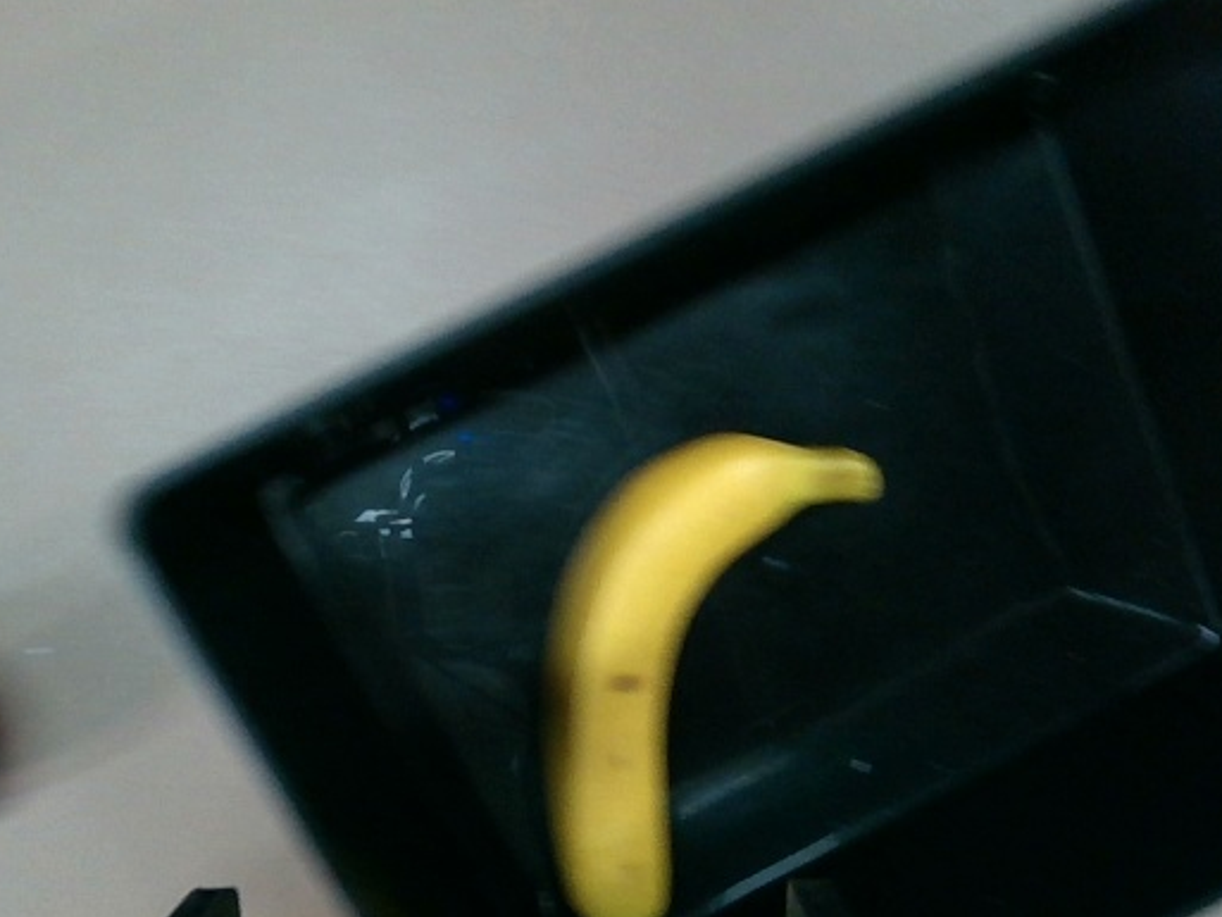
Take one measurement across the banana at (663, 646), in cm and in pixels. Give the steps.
Real size ≈ 16.0 cm
Opposite edges: (556, 858), (768, 439)
Size in the image = √((768 - 556)² + (858 - 439)²) = 470 px
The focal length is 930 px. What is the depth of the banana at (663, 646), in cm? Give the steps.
Distance = focal length × real size / size in the image = 930 × 16.0 / 470 = 31.7 cm
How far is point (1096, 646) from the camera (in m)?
0.357
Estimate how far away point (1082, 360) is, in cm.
33.6
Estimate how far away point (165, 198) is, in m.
0.291
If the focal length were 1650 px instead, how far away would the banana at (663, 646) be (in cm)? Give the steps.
Distance = focal length × real size / size in the image = 1650 × 16.0 / 470 = 56.2 cm
